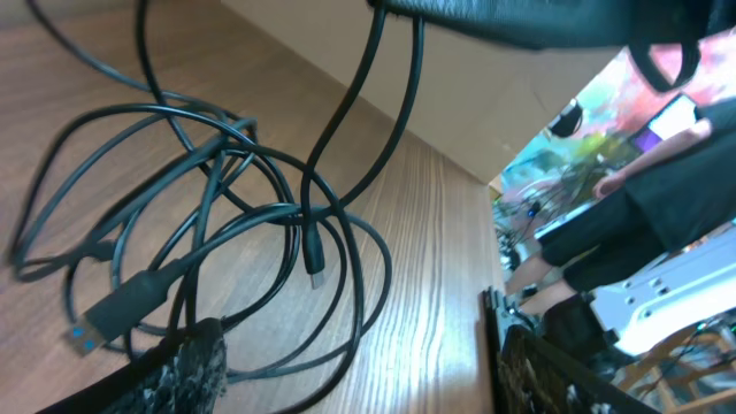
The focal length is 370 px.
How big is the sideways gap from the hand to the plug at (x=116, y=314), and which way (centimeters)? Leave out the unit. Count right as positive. -7.4
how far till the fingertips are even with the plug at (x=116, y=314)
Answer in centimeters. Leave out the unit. 1.3
